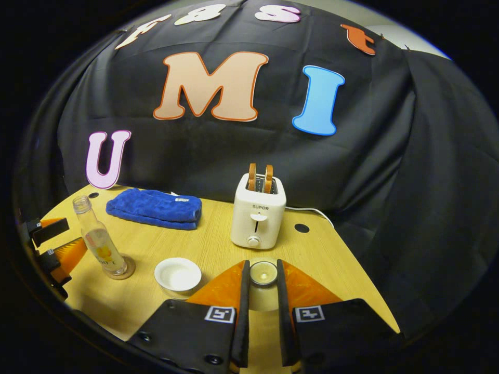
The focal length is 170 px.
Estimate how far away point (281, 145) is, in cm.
57.2
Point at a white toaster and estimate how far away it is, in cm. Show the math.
Pixel: (258, 205)
Opposite edges: (234, 207), (282, 215)
Span in pixels = sqrt((282 - 234)^2 + (215 - 207)^2) = 49 px
Actual span: about 11.6 cm
Distance from the camera = focal length * actual span / span in pixels = 170 * 11.6 / 49 = 40.2 cm
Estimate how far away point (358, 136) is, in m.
0.518
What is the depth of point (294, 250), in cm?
44.5
